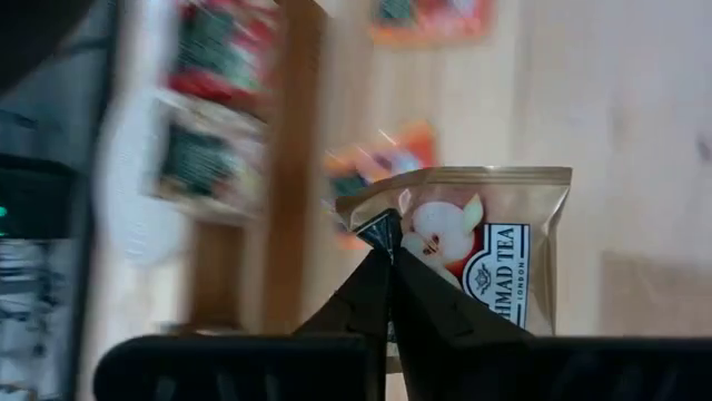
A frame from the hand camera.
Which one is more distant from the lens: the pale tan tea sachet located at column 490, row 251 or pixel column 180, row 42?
pixel column 180, row 42
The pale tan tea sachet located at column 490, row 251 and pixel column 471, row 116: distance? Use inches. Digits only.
5.0
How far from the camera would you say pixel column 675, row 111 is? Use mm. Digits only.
159
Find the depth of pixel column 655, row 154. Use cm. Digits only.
16.2
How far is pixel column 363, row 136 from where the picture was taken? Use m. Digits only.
0.244
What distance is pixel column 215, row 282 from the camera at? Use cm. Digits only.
27.1
